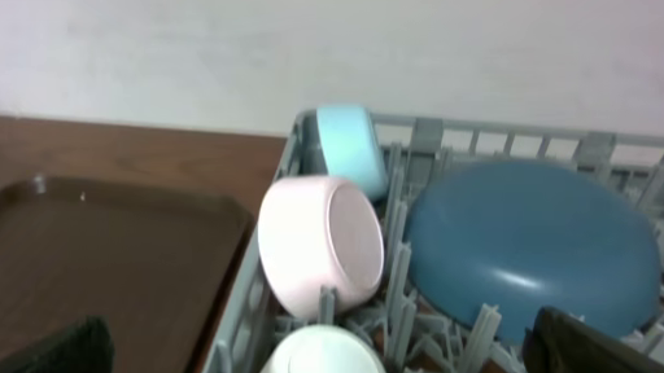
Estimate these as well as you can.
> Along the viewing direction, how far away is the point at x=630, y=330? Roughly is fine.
30 cm
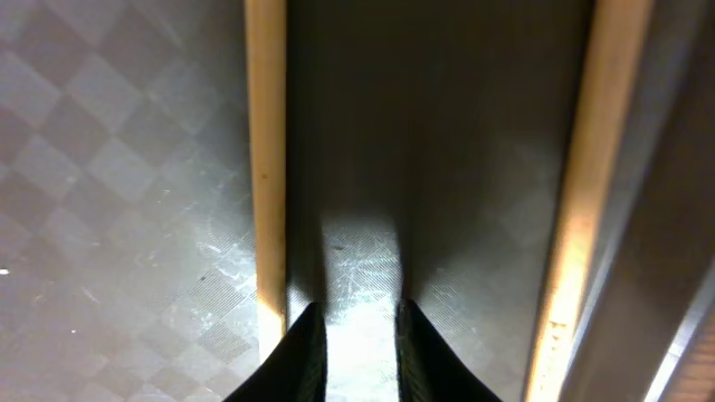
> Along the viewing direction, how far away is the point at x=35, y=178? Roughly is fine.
9 cm
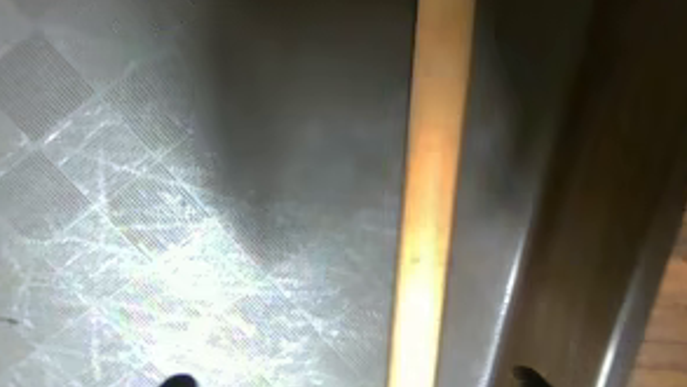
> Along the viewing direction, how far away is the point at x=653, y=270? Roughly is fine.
12 cm
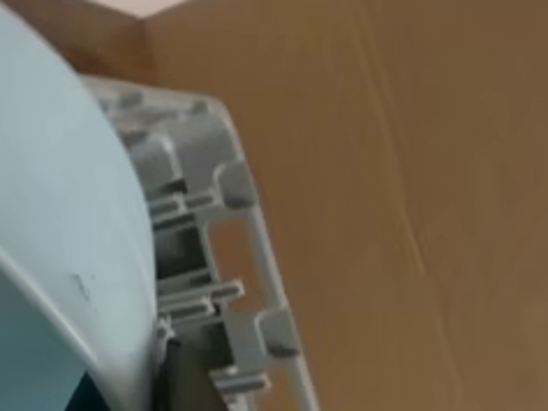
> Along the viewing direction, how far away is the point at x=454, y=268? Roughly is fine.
60 cm
